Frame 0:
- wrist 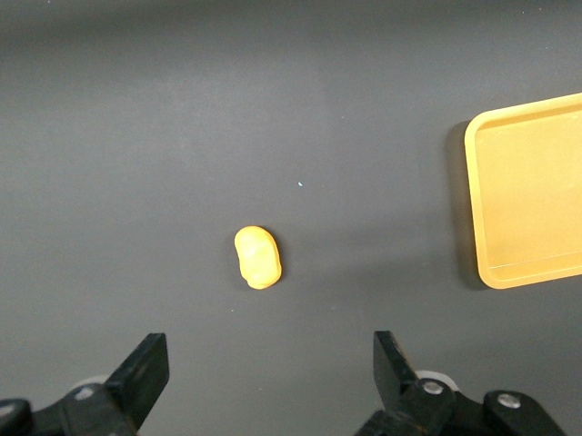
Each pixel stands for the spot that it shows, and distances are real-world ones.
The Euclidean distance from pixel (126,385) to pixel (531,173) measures 0.583m.
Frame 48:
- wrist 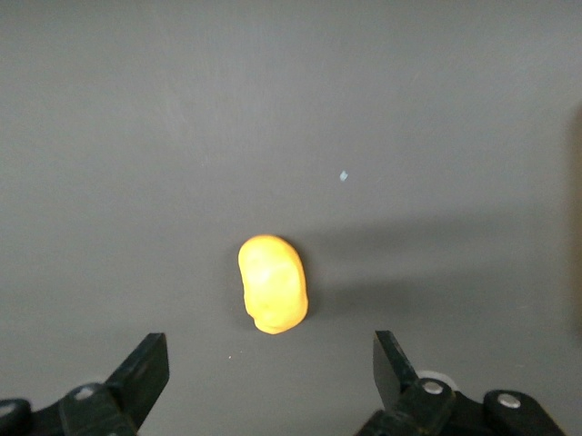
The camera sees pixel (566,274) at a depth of 0.342m.
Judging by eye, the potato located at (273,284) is 0.306m from the camera.
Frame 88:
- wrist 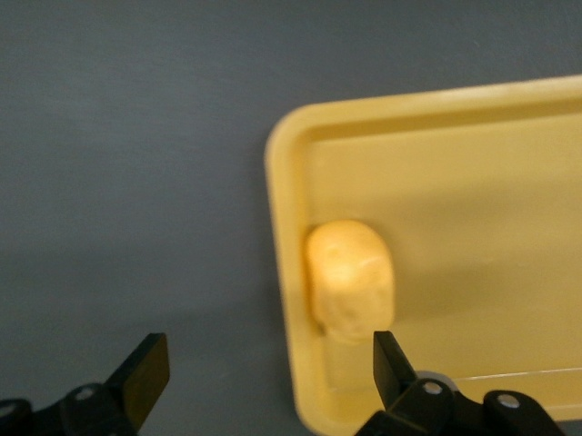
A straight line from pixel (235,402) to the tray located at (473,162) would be 0.275m long.
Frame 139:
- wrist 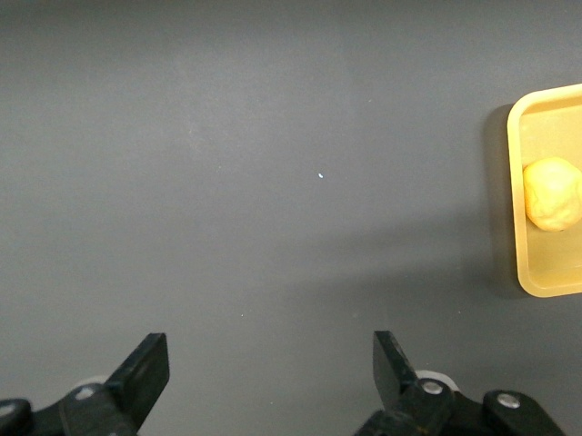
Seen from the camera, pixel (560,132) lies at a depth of 0.447m.
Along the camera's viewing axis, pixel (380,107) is 0.451m out.
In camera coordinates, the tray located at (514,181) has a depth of 0.438m.
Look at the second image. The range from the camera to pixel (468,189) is 0.334m.
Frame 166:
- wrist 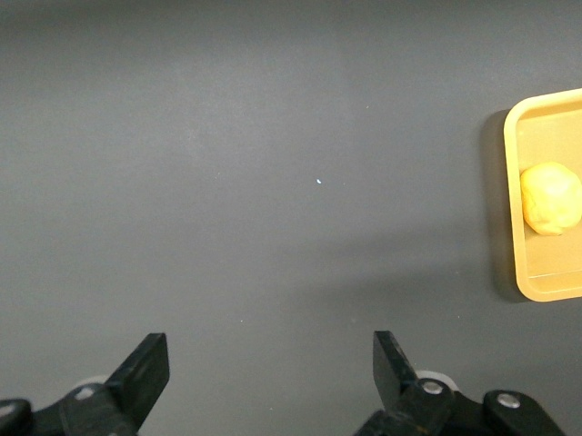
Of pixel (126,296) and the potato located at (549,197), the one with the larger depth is pixel (126,296).
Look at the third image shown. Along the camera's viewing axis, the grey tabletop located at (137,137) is 0.265m out.
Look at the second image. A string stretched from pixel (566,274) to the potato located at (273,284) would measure 0.287m.
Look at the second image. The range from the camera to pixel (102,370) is 0.368m.
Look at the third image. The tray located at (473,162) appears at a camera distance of 0.262m.
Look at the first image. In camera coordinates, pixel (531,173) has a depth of 0.516m.
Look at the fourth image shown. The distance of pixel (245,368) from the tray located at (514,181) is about 0.436m.
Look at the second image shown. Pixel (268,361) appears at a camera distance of 0.362m.
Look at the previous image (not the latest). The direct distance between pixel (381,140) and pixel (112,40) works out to 0.369m.
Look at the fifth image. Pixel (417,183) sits 0.463m from the camera.
